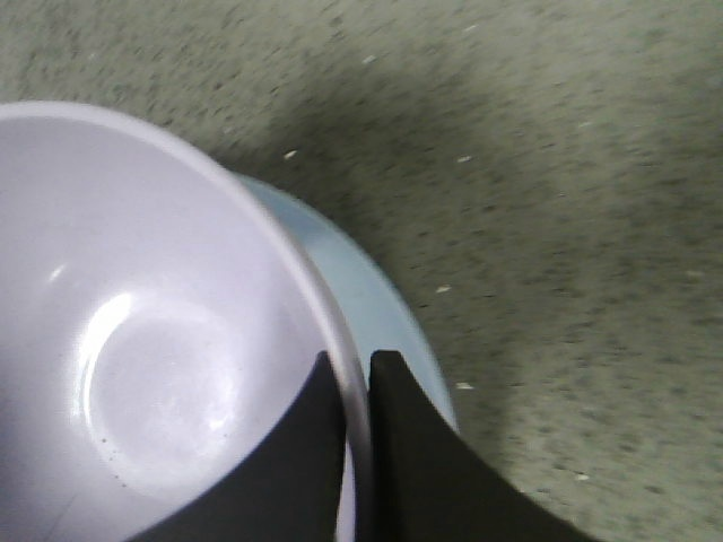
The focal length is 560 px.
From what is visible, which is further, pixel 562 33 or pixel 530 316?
pixel 562 33

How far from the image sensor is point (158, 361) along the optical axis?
15.6 cm

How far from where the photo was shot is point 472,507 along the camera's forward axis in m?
0.065

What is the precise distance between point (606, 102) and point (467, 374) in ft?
0.389

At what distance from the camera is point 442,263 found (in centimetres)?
21.4

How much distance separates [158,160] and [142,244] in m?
0.029

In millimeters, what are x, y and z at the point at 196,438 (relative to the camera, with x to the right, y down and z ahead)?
(-46, 50, 152)

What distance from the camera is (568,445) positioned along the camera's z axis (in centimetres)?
19.3

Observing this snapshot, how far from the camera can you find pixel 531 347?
20.3cm

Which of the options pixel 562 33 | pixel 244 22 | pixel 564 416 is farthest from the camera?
pixel 244 22

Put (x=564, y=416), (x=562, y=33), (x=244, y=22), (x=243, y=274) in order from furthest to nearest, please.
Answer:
(x=244, y=22)
(x=562, y=33)
(x=564, y=416)
(x=243, y=274)

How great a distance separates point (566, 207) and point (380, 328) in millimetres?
86

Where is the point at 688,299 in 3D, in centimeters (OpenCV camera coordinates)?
(11.3, 1.6, 19.9)

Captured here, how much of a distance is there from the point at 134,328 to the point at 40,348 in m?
0.026

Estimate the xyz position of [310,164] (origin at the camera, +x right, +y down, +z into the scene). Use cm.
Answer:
(-2.3, -3.7, 23.1)

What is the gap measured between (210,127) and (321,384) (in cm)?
17.3

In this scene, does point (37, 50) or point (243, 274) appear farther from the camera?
point (37, 50)

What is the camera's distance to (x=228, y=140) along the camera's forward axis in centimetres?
23.9

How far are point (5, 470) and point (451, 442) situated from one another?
130 millimetres

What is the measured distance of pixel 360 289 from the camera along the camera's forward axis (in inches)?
7.49

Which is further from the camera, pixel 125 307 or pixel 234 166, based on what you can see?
pixel 234 166

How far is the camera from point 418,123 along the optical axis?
23.0 centimetres

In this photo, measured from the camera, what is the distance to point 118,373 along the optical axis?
158 millimetres
